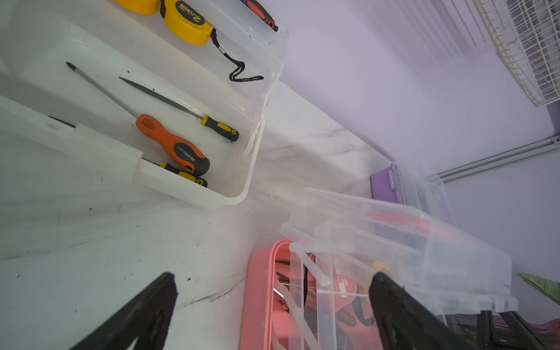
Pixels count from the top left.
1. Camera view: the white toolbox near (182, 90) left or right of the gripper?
left
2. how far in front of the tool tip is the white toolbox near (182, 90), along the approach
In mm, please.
278
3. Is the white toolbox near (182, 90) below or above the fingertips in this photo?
above
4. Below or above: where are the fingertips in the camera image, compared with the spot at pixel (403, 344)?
above
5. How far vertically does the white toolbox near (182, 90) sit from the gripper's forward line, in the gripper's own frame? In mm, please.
up by 55
